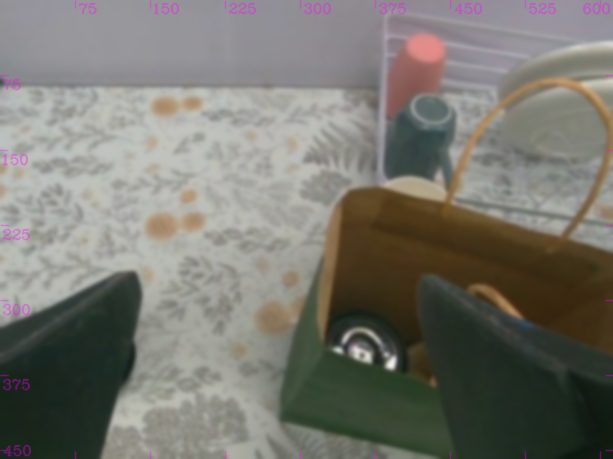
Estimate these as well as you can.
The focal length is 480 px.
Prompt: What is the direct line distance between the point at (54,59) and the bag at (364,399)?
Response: That's roughly 63.7 cm.

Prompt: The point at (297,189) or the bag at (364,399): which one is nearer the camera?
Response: The bag at (364,399) is nearer.

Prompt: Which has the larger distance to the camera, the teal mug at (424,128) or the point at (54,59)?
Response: The more distant is the point at (54,59).

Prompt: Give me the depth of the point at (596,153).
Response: Roughly 65.2 cm from the viewpoint.

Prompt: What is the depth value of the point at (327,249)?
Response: Looks like 30.0 cm.

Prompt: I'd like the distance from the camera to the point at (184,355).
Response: 51.3 cm, roughly.

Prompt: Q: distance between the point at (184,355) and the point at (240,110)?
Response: approx 36.7 cm

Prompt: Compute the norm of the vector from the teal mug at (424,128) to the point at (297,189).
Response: About 18.4 cm apart.

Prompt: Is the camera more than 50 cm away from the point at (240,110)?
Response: yes

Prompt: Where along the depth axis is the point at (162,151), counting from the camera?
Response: Depth: 64.4 cm.

